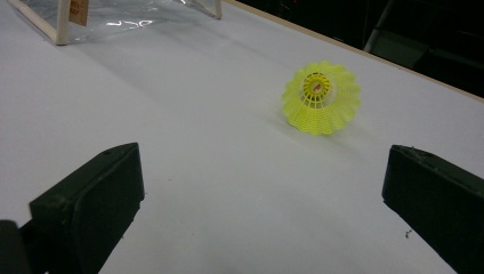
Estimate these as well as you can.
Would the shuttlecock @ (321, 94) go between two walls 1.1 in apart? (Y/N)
N
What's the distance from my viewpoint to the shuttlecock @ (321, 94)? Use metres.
0.244 m
